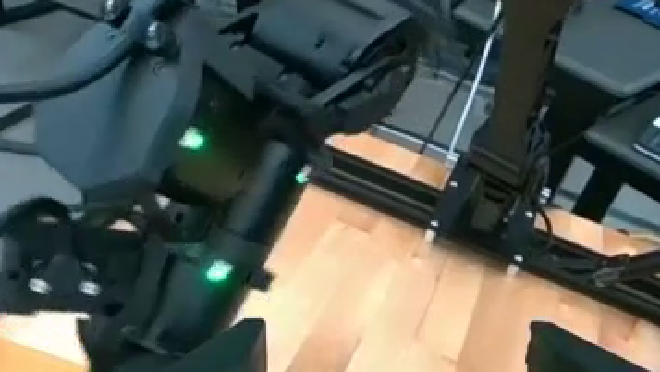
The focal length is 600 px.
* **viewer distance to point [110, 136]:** 222 mm.
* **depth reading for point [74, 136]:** 229 mm.
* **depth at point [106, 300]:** 258 mm.
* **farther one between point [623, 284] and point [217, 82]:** Point [623, 284].
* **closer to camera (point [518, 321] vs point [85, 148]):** Point [85, 148].
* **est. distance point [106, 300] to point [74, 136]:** 74 mm.
